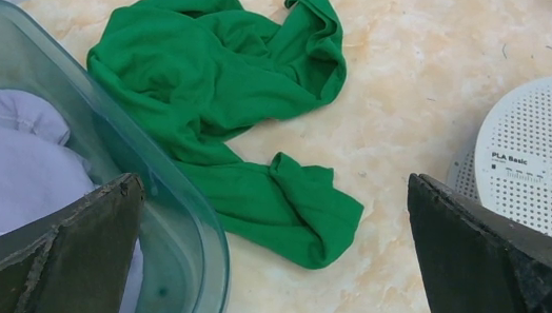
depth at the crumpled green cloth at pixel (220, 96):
14.9 inches
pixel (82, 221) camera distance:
4.1 inches
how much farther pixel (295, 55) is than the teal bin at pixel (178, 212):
4.8 inches
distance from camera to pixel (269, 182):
14.4 inches
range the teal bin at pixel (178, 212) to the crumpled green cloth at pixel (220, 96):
4.5 inches
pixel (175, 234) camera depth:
14.4 inches
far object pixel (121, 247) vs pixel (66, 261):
pixel (121, 247)
